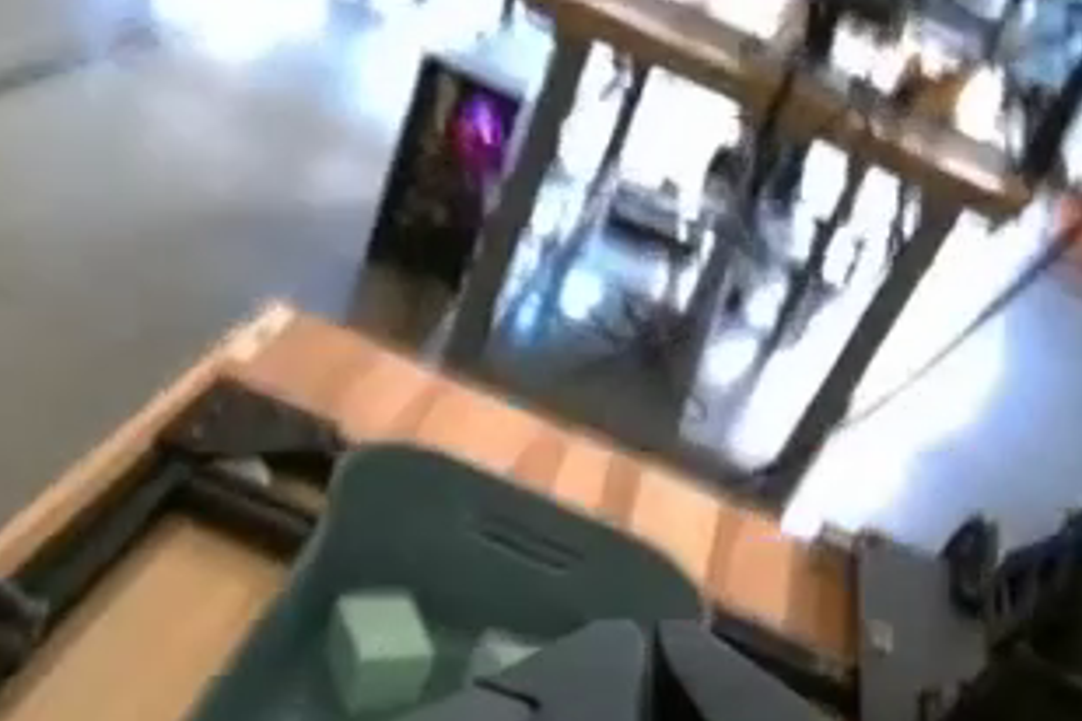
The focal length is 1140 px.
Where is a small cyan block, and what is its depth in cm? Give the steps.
Position in the image: (376, 635)
Edge pixels: (330, 654), (432, 654)
Size in pixels = 432 - 330 = 102 px
Real size: about 3.6 cm
Distance from the camera = focal length * real size / size in pixels = 1140 * 3.6 / 102 = 40.2 cm
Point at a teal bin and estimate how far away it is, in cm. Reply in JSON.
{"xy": [509, 568], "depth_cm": 43.5}
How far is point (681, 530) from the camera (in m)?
0.582
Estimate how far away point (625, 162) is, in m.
2.853
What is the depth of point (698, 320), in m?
2.486
